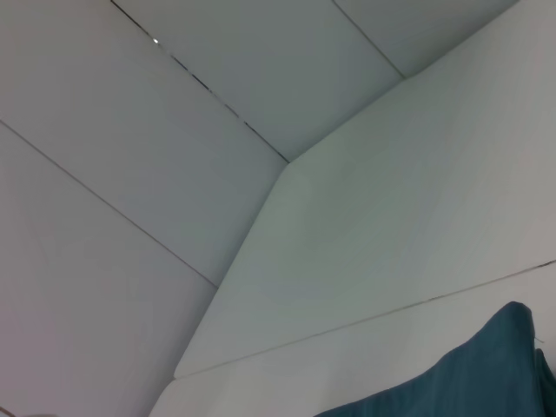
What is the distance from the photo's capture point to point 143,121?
111.3 centimetres

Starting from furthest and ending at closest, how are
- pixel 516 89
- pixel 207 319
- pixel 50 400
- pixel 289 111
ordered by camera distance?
pixel 289 111 → pixel 207 319 → pixel 50 400 → pixel 516 89

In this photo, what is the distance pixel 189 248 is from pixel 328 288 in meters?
0.47

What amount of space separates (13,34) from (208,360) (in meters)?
0.71

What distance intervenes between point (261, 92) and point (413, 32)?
14.39 inches

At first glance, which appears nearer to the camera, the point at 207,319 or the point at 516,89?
the point at 516,89

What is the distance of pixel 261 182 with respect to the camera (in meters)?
1.25

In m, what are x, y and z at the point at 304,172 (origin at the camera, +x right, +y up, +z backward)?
(0.046, 0.083, -1.135)

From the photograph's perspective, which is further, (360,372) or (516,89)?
(516,89)

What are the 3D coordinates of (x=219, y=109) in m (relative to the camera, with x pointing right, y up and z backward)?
(-0.149, 0.238, -1.234)

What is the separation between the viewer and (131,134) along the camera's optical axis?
1087mm

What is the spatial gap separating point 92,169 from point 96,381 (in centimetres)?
39.0

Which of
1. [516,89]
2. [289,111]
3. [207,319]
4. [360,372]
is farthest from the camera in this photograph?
[289,111]

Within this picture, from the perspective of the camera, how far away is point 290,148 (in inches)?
49.71

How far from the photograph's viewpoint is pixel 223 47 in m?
1.13

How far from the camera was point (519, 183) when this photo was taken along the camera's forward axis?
0.52 m

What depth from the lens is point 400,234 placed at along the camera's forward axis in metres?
0.64

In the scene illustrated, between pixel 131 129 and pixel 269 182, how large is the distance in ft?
1.12

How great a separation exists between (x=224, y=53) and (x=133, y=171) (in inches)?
12.67

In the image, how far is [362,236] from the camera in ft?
2.34

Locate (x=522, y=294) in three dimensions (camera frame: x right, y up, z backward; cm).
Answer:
(19.1, -6.6, -42.3)

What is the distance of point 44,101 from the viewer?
1001 millimetres
